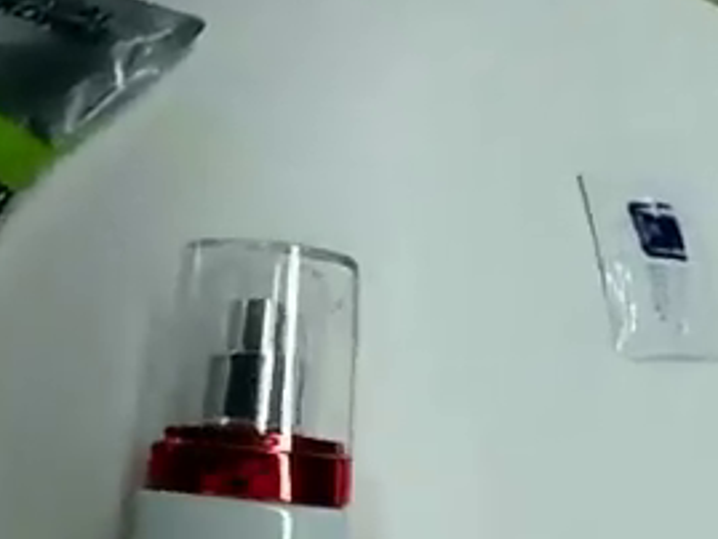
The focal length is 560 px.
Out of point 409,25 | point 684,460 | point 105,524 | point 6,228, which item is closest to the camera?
point 105,524

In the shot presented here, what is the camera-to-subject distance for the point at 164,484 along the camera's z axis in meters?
0.09

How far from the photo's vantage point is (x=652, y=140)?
20.3 centimetres

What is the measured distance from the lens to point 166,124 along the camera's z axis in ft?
0.51

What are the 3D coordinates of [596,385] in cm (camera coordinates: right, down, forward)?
(7.1, 3.1, 15.4)

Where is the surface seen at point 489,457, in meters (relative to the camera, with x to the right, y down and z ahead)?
(0.035, 0.047, 0.138)

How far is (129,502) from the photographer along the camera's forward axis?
113 mm

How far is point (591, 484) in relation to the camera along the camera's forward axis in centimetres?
14.2

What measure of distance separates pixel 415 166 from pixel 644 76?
0.14 meters

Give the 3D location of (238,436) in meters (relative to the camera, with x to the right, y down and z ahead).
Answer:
(-0.019, 0.027, 0.088)

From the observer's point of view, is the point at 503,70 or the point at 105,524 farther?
the point at 503,70

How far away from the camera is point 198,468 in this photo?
0.09 meters

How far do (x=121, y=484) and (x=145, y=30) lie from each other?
14.0 centimetres

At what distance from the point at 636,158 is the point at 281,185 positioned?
0.449ft

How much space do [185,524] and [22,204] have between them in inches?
4.11

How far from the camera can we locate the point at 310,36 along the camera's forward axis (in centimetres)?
18.1

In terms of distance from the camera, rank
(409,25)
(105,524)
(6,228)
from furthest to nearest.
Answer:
(409,25) > (6,228) > (105,524)

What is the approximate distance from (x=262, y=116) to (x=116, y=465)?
0.11 m

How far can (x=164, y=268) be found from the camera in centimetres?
13.7

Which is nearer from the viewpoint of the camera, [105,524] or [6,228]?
[105,524]

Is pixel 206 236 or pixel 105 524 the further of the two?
pixel 206 236

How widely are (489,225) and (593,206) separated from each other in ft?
0.14

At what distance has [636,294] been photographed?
0.558ft
